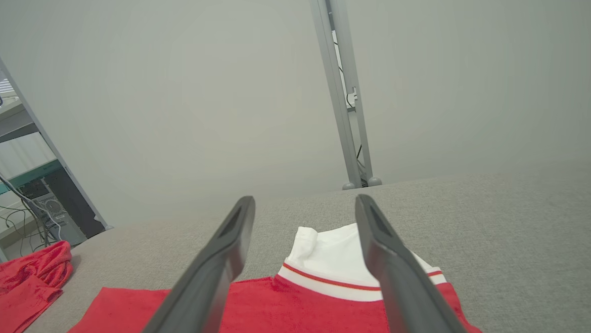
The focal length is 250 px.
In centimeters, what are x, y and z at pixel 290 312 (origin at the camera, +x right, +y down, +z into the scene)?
(-0.4, 13.3, 23.0)

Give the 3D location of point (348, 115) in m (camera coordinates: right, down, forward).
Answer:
(0.144, -0.140, 0.678)

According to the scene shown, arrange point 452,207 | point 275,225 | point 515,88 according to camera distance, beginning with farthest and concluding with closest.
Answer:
point 515,88, point 275,225, point 452,207

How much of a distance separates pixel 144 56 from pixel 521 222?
874 millimetres

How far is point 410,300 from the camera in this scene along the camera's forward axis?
0.06 m

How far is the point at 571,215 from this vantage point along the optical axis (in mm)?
250

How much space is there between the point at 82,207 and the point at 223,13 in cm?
131.4

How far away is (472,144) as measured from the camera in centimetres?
62.9

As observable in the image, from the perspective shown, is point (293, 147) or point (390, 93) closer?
point (390, 93)

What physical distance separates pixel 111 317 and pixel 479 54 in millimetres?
800

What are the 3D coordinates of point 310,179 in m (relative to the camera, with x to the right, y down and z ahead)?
(0.045, 0.041, 0.765)

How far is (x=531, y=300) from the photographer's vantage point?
18.4 cm

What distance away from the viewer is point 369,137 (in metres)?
0.69

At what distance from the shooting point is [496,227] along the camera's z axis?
0.861 ft

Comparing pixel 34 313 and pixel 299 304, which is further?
pixel 34 313

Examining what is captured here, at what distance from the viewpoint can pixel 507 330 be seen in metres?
0.17

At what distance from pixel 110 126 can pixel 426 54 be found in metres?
0.94

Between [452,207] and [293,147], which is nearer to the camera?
[452,207]

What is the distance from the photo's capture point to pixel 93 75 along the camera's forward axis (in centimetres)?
74.2

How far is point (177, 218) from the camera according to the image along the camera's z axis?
53.7cm

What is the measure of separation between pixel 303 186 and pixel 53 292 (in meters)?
0.58

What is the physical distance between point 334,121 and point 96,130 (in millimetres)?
776

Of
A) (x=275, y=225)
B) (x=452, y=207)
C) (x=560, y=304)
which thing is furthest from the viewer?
(x=275, y=225)
